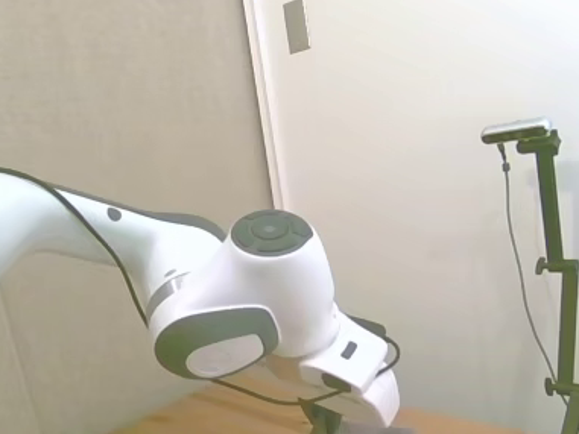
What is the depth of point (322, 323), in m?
0.575
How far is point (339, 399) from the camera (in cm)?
65.4
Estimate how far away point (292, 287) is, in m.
0.520
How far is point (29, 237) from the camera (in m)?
0.465
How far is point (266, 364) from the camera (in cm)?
68.6
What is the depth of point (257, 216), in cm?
53.1
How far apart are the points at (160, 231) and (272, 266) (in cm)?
14.3
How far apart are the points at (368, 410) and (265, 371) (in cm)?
13.3
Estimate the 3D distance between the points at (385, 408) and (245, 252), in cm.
23.4
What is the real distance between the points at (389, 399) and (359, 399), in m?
0.033
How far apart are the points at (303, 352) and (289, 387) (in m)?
0.123
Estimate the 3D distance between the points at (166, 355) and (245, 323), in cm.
7.6
